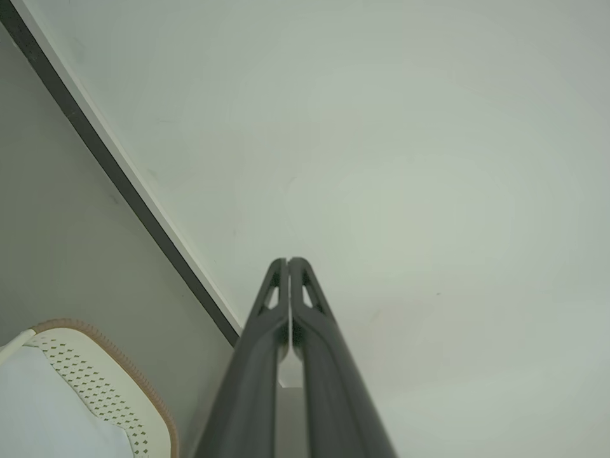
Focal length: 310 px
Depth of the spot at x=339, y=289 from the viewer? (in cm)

77.6 cm

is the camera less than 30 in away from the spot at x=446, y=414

no

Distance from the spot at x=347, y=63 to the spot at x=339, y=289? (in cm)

49.5 cm

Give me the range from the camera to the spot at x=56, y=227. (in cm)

50.4 cm

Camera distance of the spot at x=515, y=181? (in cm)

62.4 cm

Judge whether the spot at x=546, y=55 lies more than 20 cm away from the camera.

yes

